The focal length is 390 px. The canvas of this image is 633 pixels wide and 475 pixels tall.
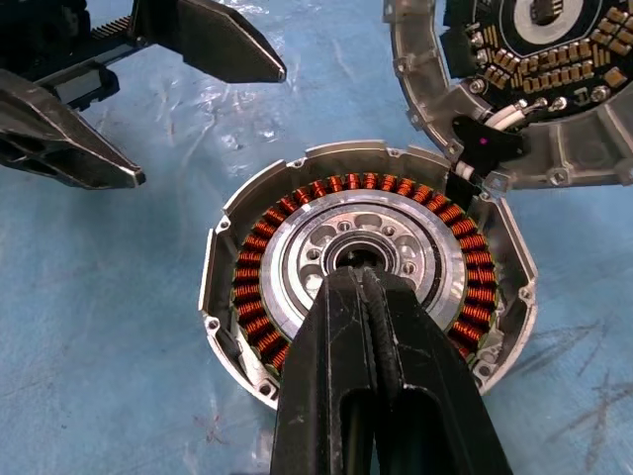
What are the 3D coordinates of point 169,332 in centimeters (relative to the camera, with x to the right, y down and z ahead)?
(-5.4, 3.5, 14.7)

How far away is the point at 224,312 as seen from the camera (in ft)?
0.387

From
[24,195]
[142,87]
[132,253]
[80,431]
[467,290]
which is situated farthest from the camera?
[142,87]

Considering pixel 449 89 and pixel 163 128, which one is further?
pixel 163 128

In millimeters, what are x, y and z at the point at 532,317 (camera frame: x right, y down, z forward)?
(56, 20, 99)

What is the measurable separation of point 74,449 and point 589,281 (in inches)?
7.21

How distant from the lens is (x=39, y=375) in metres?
0.144

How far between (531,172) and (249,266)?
0.290 ft

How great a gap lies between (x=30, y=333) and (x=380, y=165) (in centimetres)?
15.3

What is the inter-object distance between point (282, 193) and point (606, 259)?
119 millimetres

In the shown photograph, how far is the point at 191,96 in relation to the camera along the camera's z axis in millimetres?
240

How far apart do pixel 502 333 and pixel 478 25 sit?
0.088m

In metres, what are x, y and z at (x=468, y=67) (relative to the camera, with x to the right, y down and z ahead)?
(0.047, -0.052, 0.117)

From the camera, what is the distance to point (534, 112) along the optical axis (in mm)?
107

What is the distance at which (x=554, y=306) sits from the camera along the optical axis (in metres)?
0.132

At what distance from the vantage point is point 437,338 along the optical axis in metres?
0.070

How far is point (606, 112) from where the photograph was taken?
9.2 centimetres

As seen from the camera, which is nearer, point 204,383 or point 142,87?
point 204,383

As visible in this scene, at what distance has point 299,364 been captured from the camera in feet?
0.215

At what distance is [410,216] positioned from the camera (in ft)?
0.399

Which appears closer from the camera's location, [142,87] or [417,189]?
[417,189]

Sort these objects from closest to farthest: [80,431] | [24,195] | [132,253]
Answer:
1. [80,431]
2. [132,253]
3. [24,195]
